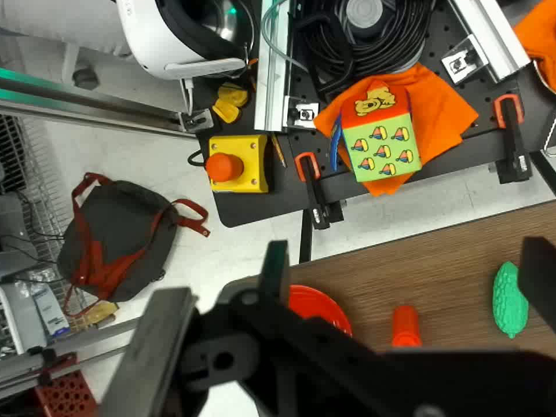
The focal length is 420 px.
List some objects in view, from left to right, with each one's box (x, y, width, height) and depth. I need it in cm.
1. orange plastic cylinder: [206, 153, 38, 29]; 53.6 cm
2. yellow block: [209, 135, 60, 58]; 57.8 cm
3. orange black clamp: [294, 152, 36, 77]; 59.5 cm
4. black cable coil: [300, 0, 134, 87]; 54.1 cm
5. orange cloth: [314, 63, 164, 133]; 56.1 cm
6. orange plastic cylinder: [392, 305, 30, 42]; 55.9 cm
7. orange black clamp: [493, 94, 39, 90]; 53.7 cm
8. green plastic cucumber: [493, 261, 36, 78]; 53.0 cm

